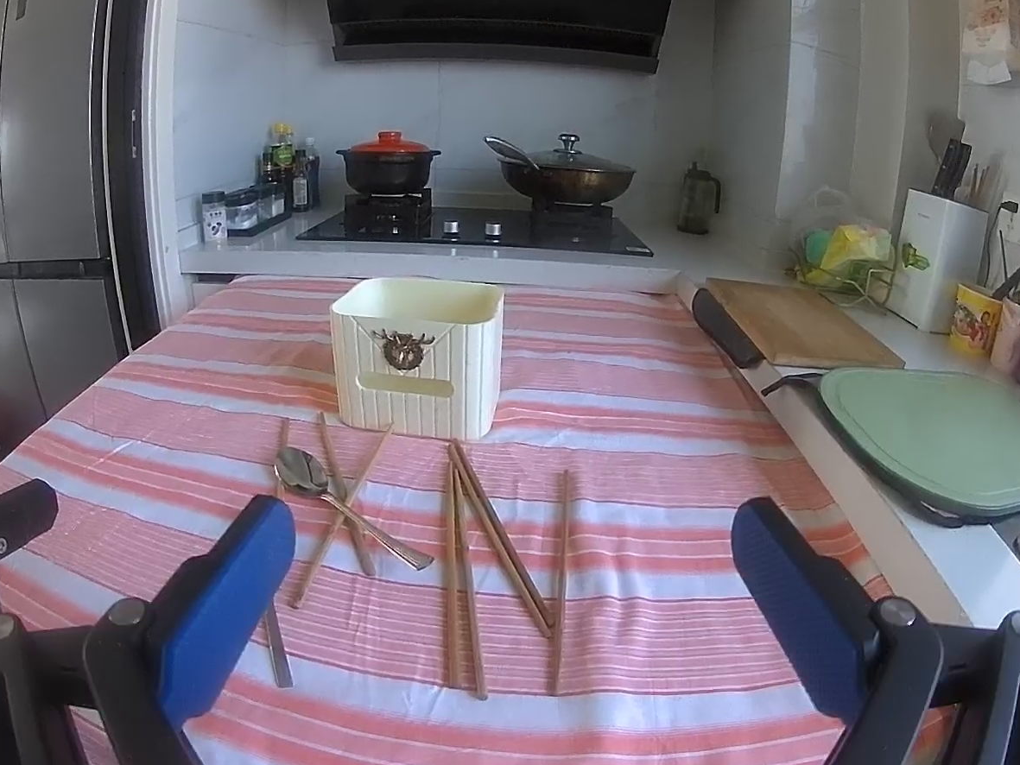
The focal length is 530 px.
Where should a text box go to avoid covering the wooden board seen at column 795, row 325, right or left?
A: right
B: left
B
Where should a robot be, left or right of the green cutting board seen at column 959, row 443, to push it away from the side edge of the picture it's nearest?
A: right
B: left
A
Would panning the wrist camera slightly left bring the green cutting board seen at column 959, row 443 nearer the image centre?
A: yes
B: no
B
